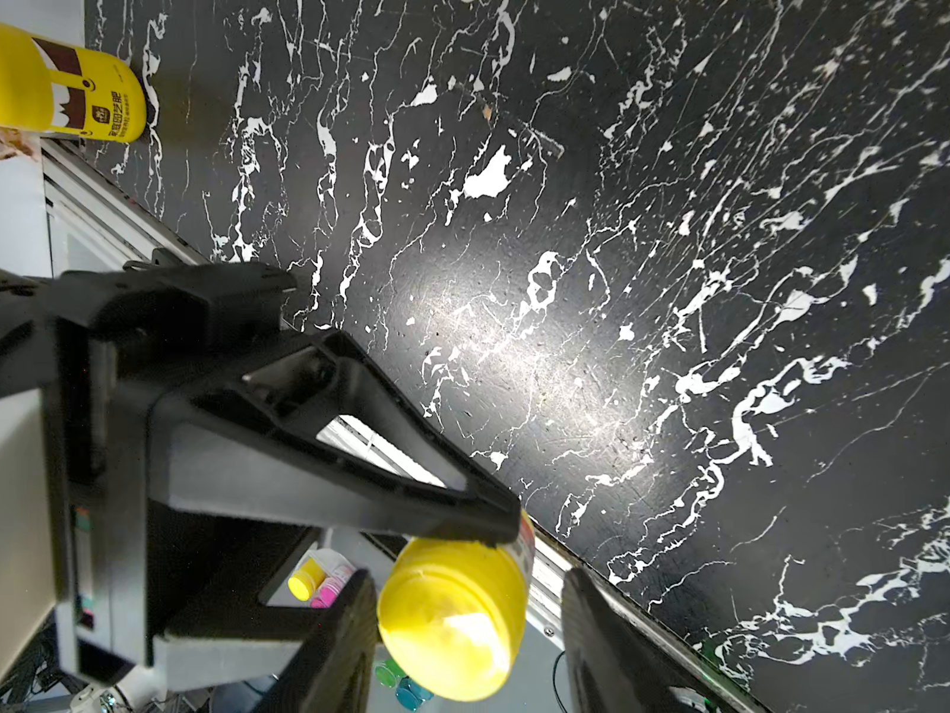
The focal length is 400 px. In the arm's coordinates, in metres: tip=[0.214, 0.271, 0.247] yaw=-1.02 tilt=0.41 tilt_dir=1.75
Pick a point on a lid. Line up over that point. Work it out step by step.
Lid: pixel (448, 619)
Where the gripper would land: (474, 590)
Gap right in the image ≈ -0.003 m
Gap up in the image ≈ 0.002 m
Image right, in the arm's axes = (cos(yaw), sin(yaw)) = (cos(-1.02), sin(-1.02)) = (0.523, -0.852)
Image up, in the arm's axes = (-sin(yaw), cos(yaw)) = (0.852, 0.523)
Move = gap right * image right + gap up * image up = -0.003 * (0.523, -0.852) + 0.002 * (0.852, 0.523) = (0.000, 0.004) m
New position = tip + move = (0.214, 0.271) + (0.000, 0.004) = (0.214, 0.275) m
Distance to move = sqrt(0.000^2 + 0.004^2) = 0.004 m
Lined up before moving (within 0.02 m)? 0.004 < 0.02, so yes
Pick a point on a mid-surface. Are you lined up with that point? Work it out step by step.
Mid-surface: pixel (659, 310)
Where the gripper would land: (474, 590)
Gap right in the image ≈ 0.042 m
Gap up in the image ≈ 0.024 m
Image right, in the arm's axes = (cos(yaw), sin(yaw)) = (cos(-1.02), sin(-1.02)) = (0.523, -0.852)
Image up, in the arm's axes = (-sin(yaw), cos(yaw)) = (0.852, 0.523)
Move = gap right * image right + gap up * image up = 0.042 * (0.523, -0.852) + 0.024 * (0.852, 0.523) = (0.042, -0.023) m
New position = tip + move = (0.214, 0.271) + (0.042, -0.023) = (0.256, 0.248) m
Distance to move = sqrt(0.042^2 + (-0.023)^2) = 0.048 m
Lined up (within 0.02 m)? 0.048 >= 0.02, so no
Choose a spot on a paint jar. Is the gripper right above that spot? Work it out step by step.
Paint jar: pixel (525, 542)
Where the gripper would land: (474, 590)
Gap right in the image ≈ 0.008 m
Gap up in the image ≈ 0.003 m
Image right, in the arm's axes = (cos(yaw), sin(yaw)) = (cos(-1.02), sin(-1.02)) = (0.523, -0.852)
Image up, in the arm's axes = (-sin(yaw), cos(yaw)) = (0.852, 0.523)
Move = gap right * image right + gap up * image up = 0.008 * (0.523, -0.852) + 0.003 * (0.852, 0.523) = (0.007, -0.005) m
New position = tip + move = (0.214, 0.271) + (0.007, -0.005) = (0.221, 0.266) m
Distance to move = sqrt(0.007^2 + (-0.005)^2) = 0.009 m
Lined up (within 0.02 m)? 0.009 < 0.02, so yes
